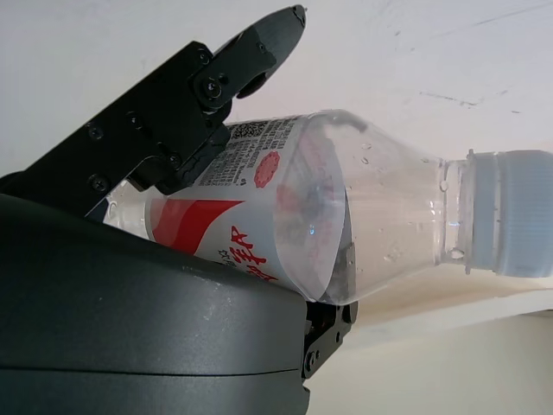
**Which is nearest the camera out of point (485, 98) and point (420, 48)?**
Point (420, 48)

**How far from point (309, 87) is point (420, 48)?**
0.107 m

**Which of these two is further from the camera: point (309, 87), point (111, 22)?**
Point (309, 87)

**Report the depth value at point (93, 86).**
0.251 m

